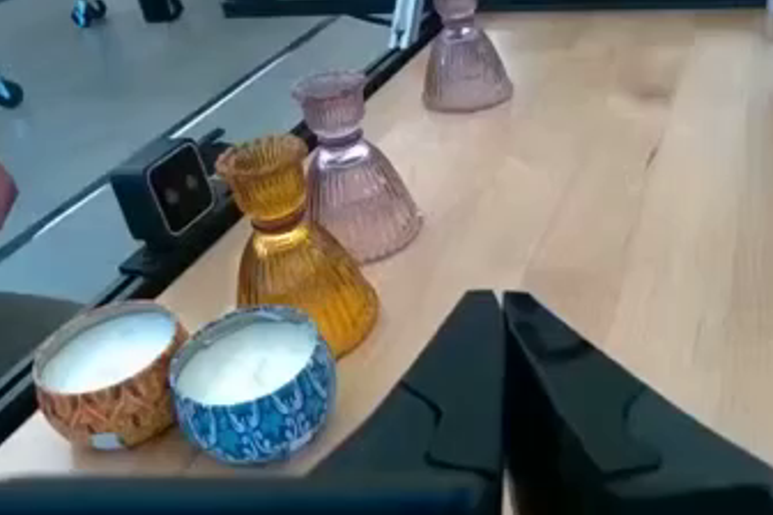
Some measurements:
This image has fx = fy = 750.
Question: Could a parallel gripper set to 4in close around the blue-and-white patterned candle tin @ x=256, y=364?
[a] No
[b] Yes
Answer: b

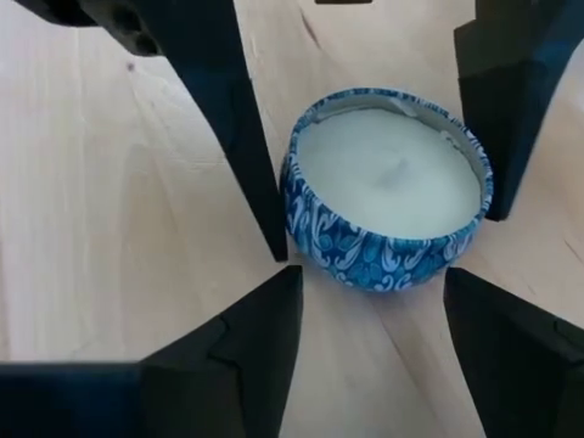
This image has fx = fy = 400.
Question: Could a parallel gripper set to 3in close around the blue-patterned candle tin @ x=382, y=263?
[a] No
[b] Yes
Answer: b

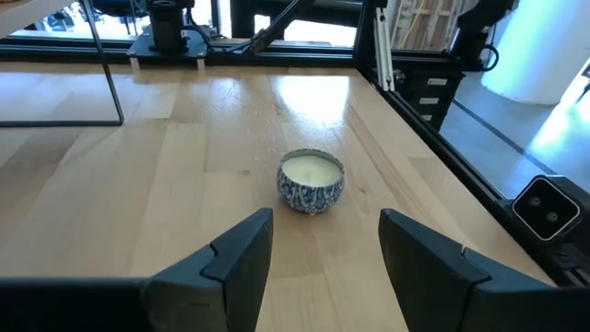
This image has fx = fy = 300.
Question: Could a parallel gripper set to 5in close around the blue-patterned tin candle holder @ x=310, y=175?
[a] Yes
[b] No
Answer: a

